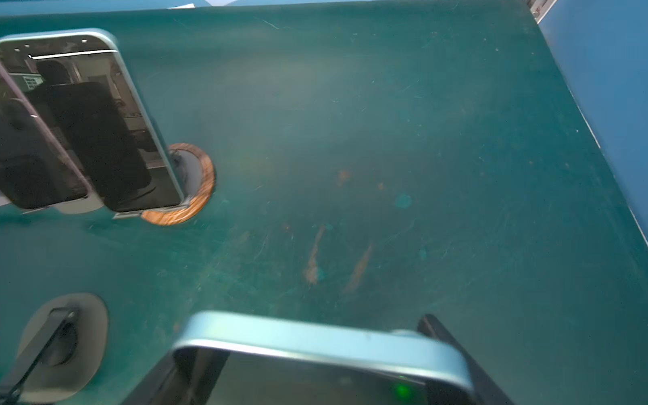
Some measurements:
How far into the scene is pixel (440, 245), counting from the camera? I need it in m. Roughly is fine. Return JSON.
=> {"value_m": 0.29}
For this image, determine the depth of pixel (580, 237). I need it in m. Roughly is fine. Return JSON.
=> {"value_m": 0.30}
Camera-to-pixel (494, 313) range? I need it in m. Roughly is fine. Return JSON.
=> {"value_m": 0.27}
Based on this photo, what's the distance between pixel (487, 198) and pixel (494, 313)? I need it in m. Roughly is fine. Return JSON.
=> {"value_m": 0.11}
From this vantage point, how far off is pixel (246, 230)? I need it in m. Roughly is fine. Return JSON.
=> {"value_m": 0.29}
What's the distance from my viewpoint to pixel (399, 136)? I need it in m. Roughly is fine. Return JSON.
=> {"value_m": 0.33}
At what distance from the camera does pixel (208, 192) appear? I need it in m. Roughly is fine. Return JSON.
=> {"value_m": 0.30}
